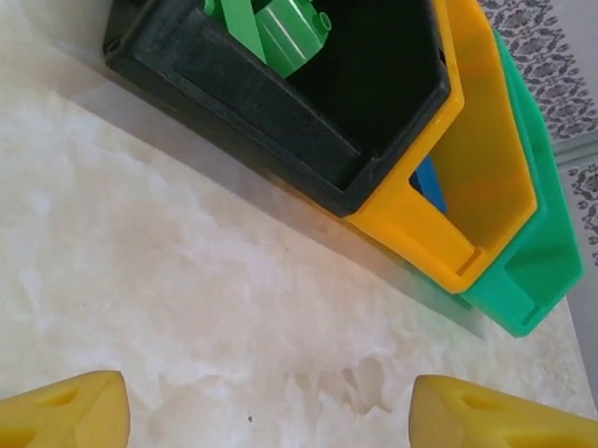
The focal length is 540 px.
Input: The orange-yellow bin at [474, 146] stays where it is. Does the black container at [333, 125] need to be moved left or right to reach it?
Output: Right
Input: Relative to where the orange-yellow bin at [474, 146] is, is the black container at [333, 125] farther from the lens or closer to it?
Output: Closer
